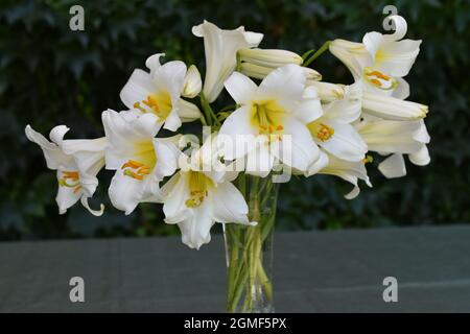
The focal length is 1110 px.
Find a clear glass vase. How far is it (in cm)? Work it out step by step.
Location: (252, 248)
Endpoints: (247, 312), (259, 177)
Apparent span = √((259 − 247)² + (312 − 177)²) = 136 px
Physical span ≈ 18.7 cm
Distance = focal length × physical span / apparent span = 1110 × 18.7 / 136 = 152.6 cm
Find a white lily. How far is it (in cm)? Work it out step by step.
Location: (202, 197)
Endpoints: (196, 248), (208, 139)
Apparent span = √((208 − 196)² + (248 − 139)²) = 110 px
Physical span ≈ 14.0 cm
Distance = focal length × physical span / apparent span = 1110 × 14.0 / 110 = 141.3 cm
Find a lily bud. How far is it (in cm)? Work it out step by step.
Location: (267, 70)
Endpoints: (240, 69), (321, 75)
Apparent span = √((321 − 240)² + (75 − 69)²) = 81 px
Physical span ≈ 10.6 cm
Distance = focal length × physical span / apparent span = 1110 × 10.6 / 81 = 145.3 cm
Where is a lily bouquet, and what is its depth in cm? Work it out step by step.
Location: (245, 141)
Endpoints: (61, 188), (424, 106)
Apparent span = √((424 − 61)² + (188 − 106)²) = 372 px
Physical span ≈ 47.7 cm
Distance = focal length × physical span / apparent span = 1110 × 47.7 / 372 = 142.3 cm
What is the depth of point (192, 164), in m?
1.347
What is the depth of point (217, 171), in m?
1.345
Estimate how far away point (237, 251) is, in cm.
152.3
